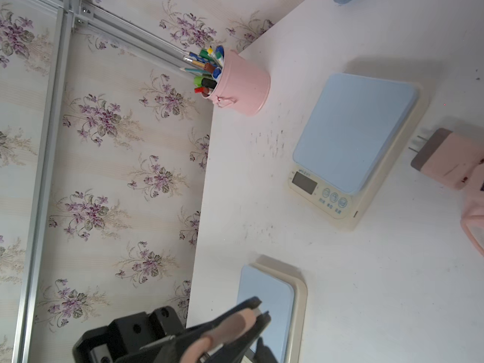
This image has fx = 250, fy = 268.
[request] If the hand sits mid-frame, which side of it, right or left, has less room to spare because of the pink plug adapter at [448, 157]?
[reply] right
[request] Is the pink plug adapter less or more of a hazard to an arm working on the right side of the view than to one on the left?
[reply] more
